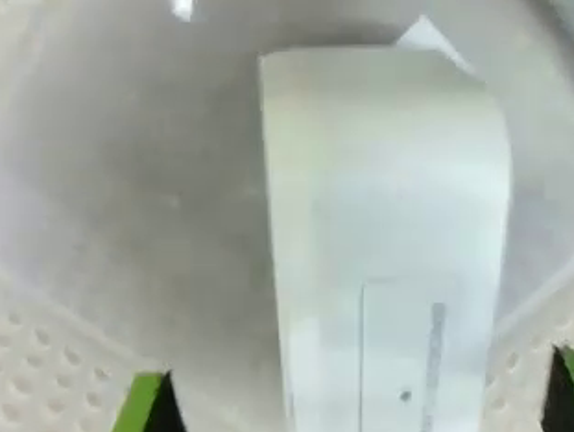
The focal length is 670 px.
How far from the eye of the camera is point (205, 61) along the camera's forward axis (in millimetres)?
186

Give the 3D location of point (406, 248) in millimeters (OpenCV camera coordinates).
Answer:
(23, 6, 127)

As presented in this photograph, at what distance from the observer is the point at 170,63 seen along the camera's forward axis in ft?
0.61

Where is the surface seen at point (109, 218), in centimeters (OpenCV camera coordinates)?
(-5.6, 0.1, 20.8)

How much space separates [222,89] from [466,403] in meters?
0.11

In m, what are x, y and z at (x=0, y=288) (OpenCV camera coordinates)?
(-0.095, 0.025, 0.210)

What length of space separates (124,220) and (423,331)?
0.11 m

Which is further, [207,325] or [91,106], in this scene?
[207,325]

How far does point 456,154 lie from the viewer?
0.12 metres

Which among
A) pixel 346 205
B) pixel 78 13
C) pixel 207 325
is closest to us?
pixel 346 205

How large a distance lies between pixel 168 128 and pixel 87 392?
90 millimetres

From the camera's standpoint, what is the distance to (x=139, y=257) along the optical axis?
21.4 centimetres

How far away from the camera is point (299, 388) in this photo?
14.3cm

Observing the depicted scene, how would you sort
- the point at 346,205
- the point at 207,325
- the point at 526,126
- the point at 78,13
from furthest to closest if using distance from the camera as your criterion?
1. the point at 207,325
2. the point at 526,126
3. the point at 78,13
4. the point at 346,205

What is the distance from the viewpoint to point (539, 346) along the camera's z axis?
0.22m

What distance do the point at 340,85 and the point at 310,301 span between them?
0.143 feet

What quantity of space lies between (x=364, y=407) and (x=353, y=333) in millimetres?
23

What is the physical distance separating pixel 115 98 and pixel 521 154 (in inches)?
4.97

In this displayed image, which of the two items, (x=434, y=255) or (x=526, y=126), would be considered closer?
(x=434, y=255)

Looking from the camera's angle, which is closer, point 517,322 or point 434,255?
point 434,255

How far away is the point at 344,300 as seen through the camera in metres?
0.13

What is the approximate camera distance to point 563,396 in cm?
12.5

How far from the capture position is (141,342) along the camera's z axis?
23.0 cm
